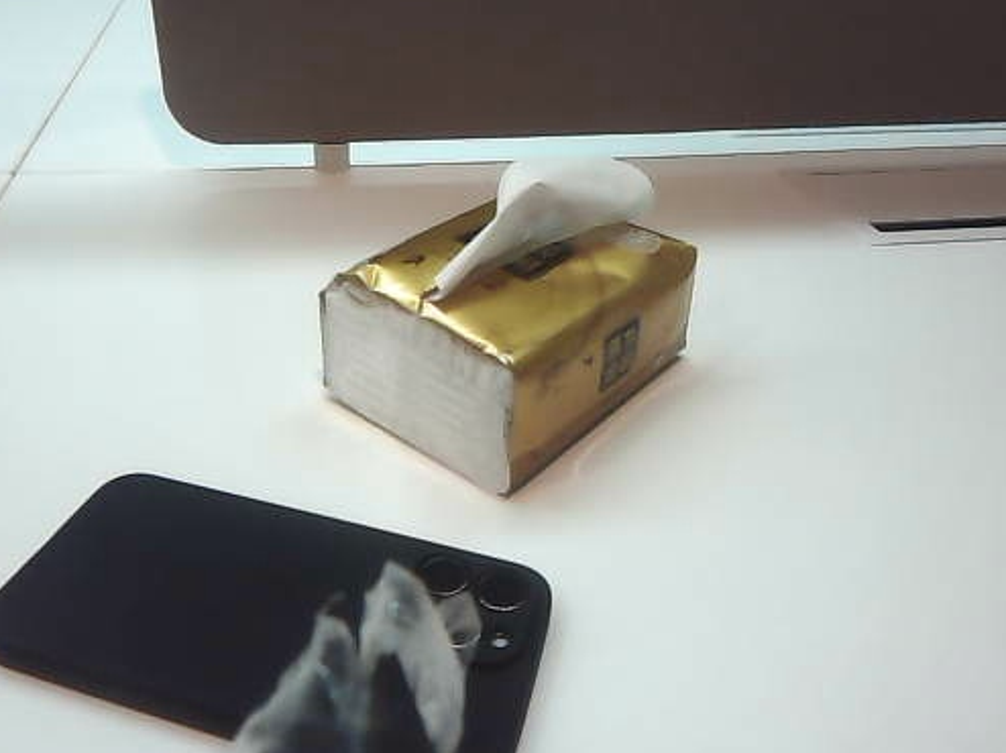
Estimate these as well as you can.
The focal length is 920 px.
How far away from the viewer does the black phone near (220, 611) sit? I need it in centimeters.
around 27.8 centimeters
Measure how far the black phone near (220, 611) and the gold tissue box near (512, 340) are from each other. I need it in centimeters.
around 12.8 centimeters
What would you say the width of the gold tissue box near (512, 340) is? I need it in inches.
around 5.4 inches
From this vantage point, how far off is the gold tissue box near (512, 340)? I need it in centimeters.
around 32.2 centimeters
